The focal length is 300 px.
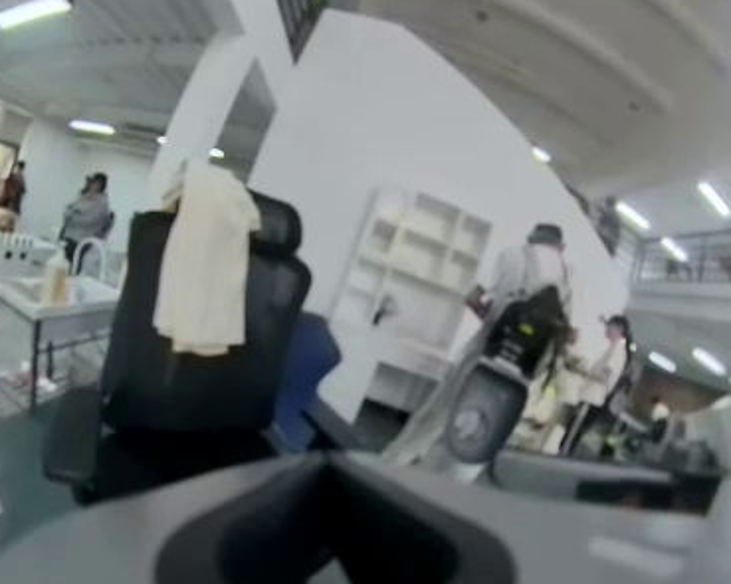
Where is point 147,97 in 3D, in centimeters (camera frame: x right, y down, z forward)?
(-278.2, -266.4, 293.9)

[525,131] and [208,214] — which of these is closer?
[208,214]

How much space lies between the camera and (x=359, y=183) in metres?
2.516

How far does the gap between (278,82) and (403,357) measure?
2495mm

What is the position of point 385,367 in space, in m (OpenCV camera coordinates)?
(0.185, 0.670, 2.622)

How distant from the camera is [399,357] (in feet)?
6.714

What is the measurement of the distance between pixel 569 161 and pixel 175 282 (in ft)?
23.140

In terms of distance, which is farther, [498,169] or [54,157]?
[54,157]

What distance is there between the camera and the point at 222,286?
670 mm

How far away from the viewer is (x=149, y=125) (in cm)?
373.9

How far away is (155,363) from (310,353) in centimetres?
77.4

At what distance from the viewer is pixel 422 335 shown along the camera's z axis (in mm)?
2538

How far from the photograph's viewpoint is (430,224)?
2.552 meters

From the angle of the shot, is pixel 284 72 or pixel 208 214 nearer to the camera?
pixel 208 214

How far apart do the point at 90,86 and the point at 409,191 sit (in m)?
4.423

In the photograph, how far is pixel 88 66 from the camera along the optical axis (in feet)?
6.808

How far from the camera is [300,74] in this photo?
2446 millimetres

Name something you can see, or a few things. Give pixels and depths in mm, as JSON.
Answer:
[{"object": "black office chair", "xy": [181, 392], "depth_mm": 639}, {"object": "cream garment", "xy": [207, 258], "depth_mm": 630}]
